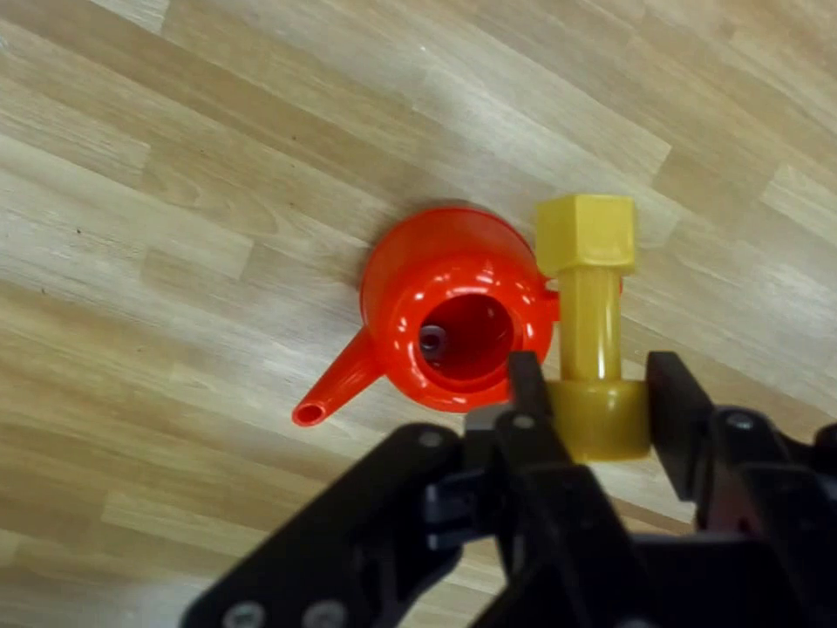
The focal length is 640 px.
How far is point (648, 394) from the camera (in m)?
0.167
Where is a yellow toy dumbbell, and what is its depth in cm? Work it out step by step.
Position in the image: (583, 221)
Endpoints: (583, 195), (600, 459)
Size in the image = √((600 - 583)² + (459 - 195)²) = 265 px
Actual size ≈ 6.7 cm
Distance from the camera = focal length × actual size / size in the image = 640 × 6.7 / 265 = 16.2 cm
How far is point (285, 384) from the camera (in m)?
0.405
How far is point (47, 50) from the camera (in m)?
0.320
